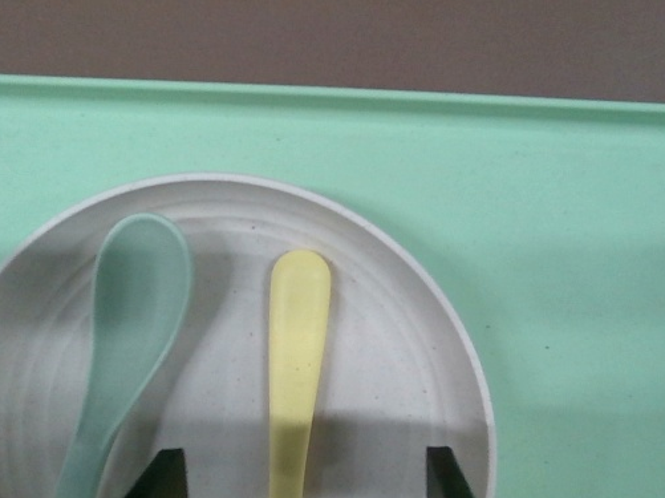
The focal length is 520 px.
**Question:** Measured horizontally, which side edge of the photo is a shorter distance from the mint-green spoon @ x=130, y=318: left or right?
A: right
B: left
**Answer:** B

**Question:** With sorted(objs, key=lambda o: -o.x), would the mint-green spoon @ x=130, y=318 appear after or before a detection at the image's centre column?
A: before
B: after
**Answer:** B

